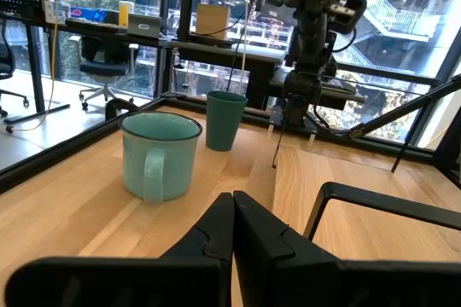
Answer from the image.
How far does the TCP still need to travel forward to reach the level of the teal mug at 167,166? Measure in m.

0.229 m ahead.

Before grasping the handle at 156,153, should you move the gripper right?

No.

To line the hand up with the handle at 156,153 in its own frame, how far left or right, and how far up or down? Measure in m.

To center the handle at 156,153 on the tool axis, the gripper moves 0.072 m to the left and 0.054 m down.

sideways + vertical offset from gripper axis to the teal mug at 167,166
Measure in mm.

You'd move 61 mm to the left and 77 mm down.

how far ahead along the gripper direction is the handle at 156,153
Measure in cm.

21.7 cm or so.

